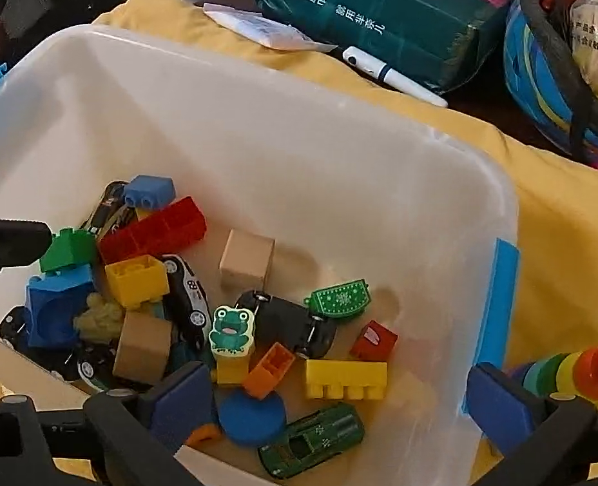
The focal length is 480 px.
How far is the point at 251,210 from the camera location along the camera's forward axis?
29.8 centimetres

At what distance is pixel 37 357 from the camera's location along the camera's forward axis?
25.3 centimetres

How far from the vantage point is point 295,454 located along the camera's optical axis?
9.60 inches

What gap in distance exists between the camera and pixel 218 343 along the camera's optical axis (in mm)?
257

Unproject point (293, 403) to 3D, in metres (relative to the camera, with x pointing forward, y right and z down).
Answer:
(0.265, -0.004, 0.092)

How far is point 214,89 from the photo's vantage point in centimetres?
23.5

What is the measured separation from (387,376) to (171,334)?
12.7 centimetres

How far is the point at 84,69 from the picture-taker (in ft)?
0.802

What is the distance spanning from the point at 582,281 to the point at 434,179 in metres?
0.161

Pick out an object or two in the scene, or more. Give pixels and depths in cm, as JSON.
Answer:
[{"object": "blue helmet", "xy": [559, 95], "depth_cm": 35.1}, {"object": "translucent plastic bin", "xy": [281, 133], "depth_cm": 24.1}, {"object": "blue disc", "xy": [251, 418], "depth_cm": 24.6}, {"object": "white pen", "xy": [394, 76], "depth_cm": 44.0}, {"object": "rainbow stacking toy", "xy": [597, 355], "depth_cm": 19.7}, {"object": "wooden cube", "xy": [246, 259], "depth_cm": 28.6}]

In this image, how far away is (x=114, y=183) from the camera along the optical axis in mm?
321

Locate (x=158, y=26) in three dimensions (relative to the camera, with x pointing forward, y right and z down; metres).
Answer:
(0.403, -0.134, -0.201)

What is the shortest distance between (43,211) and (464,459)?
0.269m

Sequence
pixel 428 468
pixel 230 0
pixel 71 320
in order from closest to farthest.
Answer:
1. pixel 428 468
2. pixel 71 320
3. pixel 230 0

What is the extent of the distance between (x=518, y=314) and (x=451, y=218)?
0.125m

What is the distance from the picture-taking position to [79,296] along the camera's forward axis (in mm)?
271

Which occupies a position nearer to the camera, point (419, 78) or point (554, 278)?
point (554, 278)

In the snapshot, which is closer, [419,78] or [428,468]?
[428,468]
